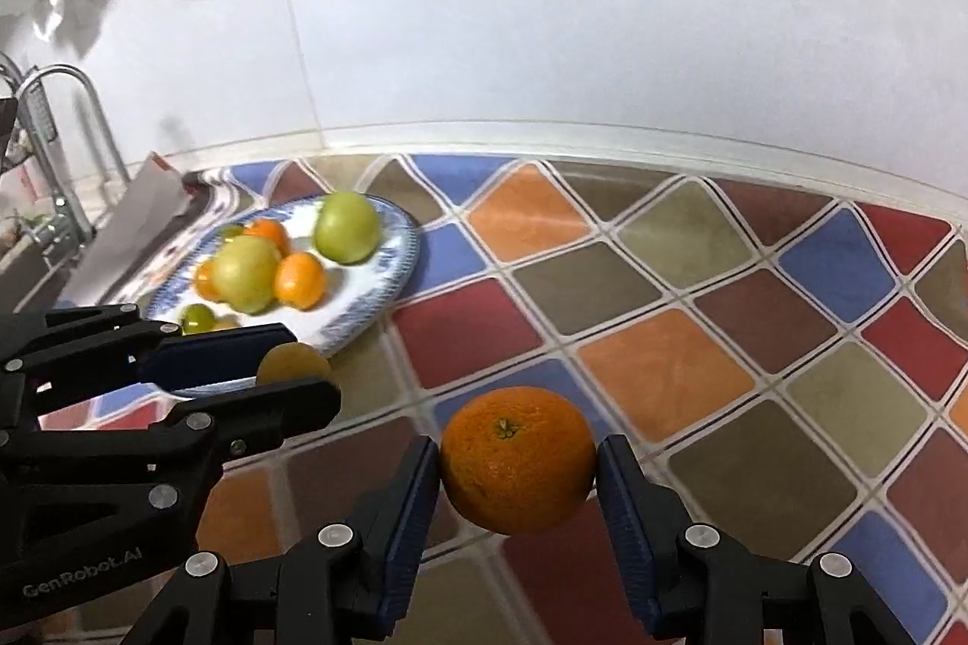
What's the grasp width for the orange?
around 3.8 centimeters

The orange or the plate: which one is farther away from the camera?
the plate

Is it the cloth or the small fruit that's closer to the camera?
the small fruit

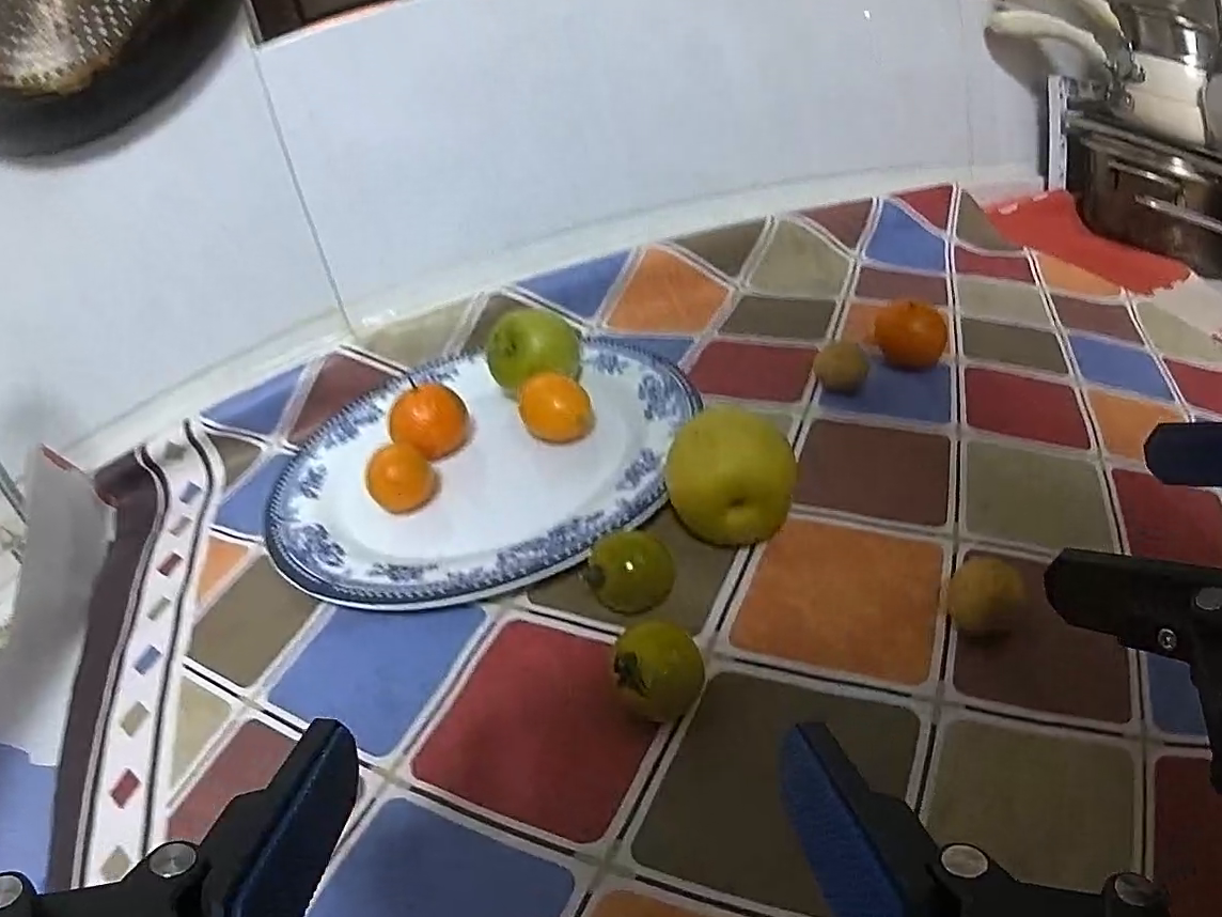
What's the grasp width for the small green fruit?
around 2.6 centimeters

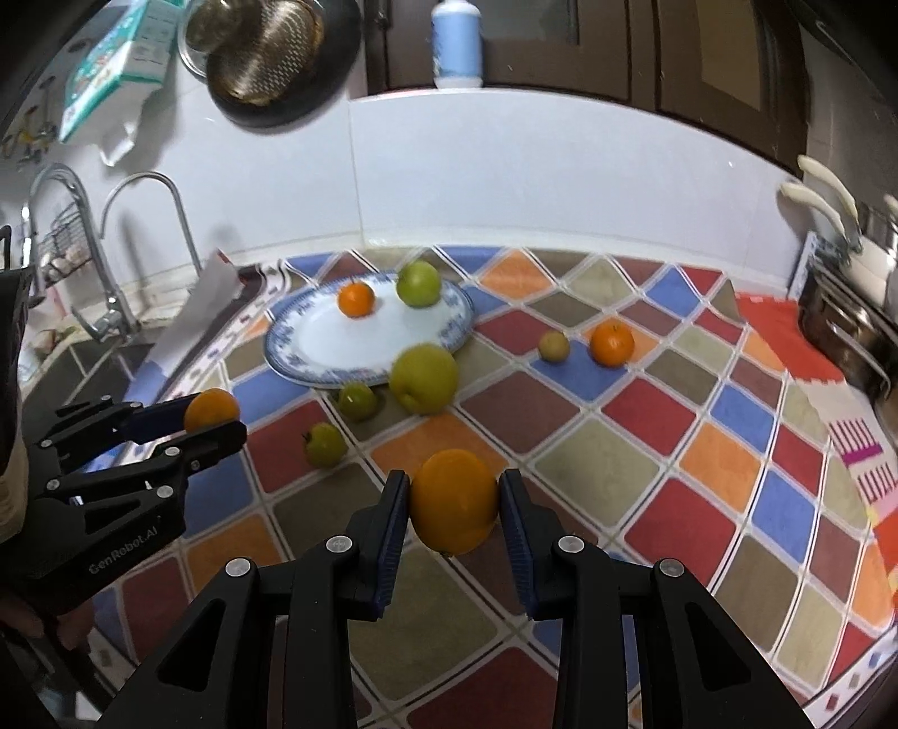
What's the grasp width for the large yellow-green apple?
around 5.0 centimeters

